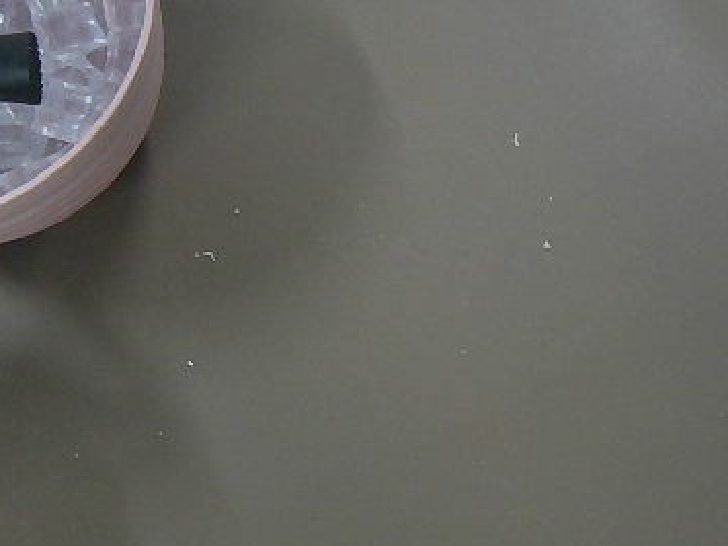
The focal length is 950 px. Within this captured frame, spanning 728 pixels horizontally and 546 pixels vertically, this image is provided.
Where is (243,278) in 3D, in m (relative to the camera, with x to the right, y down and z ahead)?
(-0.059, 0.003, 0.478)

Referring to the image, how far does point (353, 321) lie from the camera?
464 millimetres

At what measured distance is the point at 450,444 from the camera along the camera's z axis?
17.26 inches

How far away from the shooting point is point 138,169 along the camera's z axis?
1.657ft

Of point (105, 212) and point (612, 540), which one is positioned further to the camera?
point (105, 212)

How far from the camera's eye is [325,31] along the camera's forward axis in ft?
1.701

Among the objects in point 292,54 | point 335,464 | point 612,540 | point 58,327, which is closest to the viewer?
point 612,540

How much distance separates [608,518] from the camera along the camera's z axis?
418 mm

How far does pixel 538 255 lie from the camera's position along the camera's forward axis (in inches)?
18.19

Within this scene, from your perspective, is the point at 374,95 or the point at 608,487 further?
the point at 374,95

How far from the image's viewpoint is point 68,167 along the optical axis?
1.367 feet

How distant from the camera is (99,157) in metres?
0.431

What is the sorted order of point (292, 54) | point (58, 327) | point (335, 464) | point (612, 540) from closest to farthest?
1. point (612, 540)
2. point (335, 464)
3. point (58, 327)
4. point (292, 54)

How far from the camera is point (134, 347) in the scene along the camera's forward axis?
0.474 meters

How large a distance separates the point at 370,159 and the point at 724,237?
18.2 cm

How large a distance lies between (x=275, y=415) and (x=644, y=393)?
0.173m

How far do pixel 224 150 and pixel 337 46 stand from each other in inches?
3.25

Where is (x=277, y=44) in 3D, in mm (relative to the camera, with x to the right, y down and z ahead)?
(-46, -123, 520)

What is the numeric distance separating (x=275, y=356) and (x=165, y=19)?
7.95 inches

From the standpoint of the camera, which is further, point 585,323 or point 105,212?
point 105,212

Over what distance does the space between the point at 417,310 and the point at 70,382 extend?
0.168 metres

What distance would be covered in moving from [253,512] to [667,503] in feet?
0.613

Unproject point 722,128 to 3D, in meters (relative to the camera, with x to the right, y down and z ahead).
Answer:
(0.183, -0.074, 0.471)
